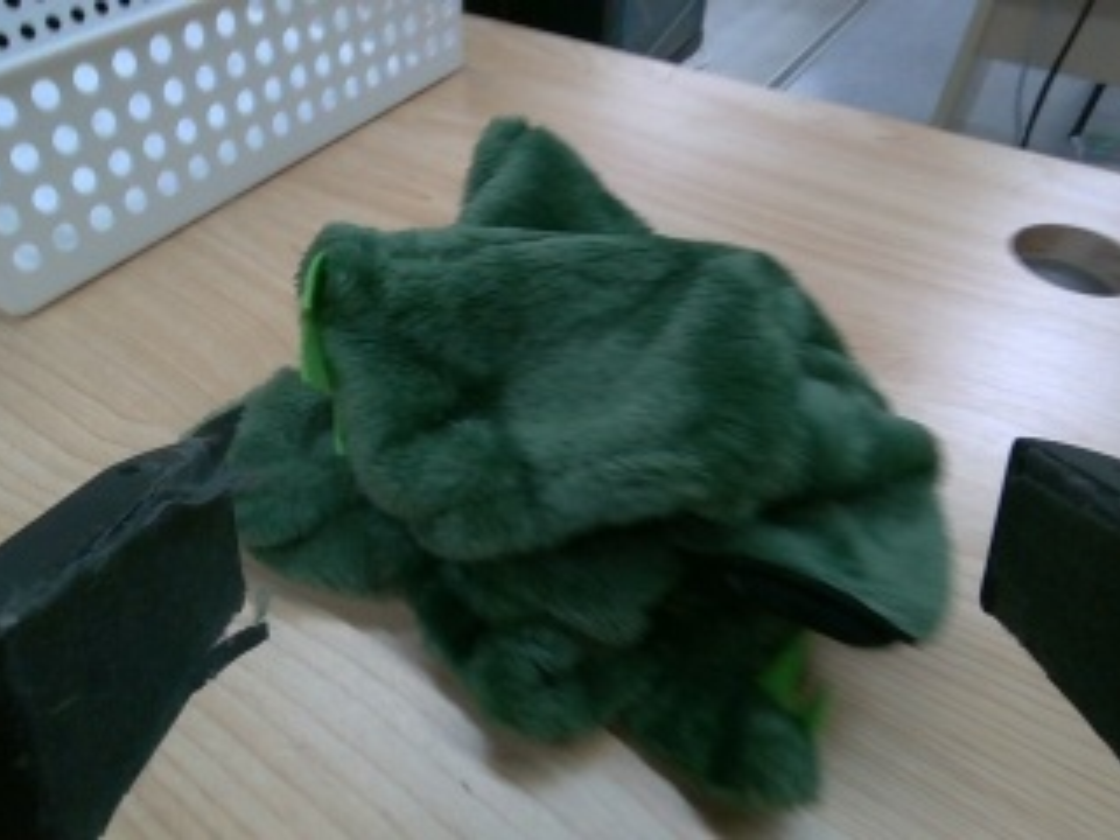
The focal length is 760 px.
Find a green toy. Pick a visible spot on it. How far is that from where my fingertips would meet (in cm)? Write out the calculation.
Where the fingertips would meet: pixel (608, 463), depth: about 11.2 cm
Green toy: pixel (579, 446), depth: about 14.7 cm
Forward = object depth - fingertip depth = 14.7 - 11.2 = 3.5 cm
Right of the fingertips: about -0.3 cm
Down from the fingertips: about -0.1 cm
Distance = sqrt(forward^2 + right^2 + down^2) = sqrt(3.5^2 + (-0.3)^2 + (-0.1)^2) = 3.5 cm
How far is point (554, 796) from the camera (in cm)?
16.6
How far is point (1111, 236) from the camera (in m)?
0.313
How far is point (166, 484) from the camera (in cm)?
7.5
